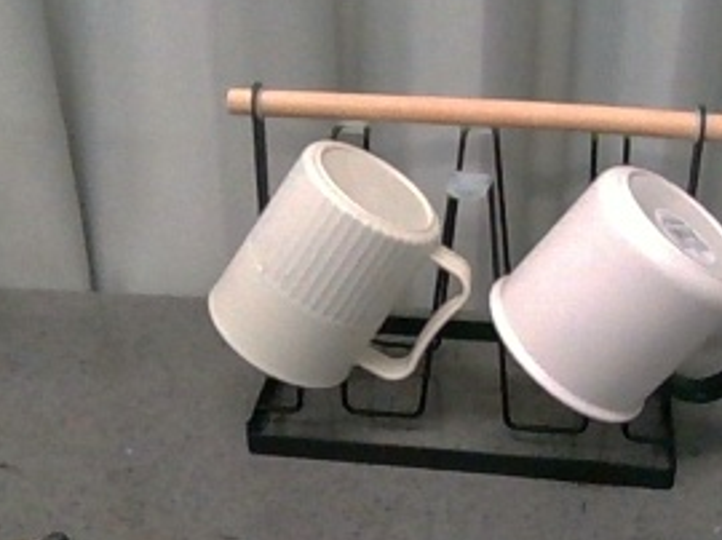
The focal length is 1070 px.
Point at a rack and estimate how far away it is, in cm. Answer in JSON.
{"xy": [469, 415], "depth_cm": 59.3}
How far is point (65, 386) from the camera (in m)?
0.622
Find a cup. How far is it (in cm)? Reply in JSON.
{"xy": [348, 231], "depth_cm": 47.9}
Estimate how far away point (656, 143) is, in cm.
54.1
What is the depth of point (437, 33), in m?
0.625
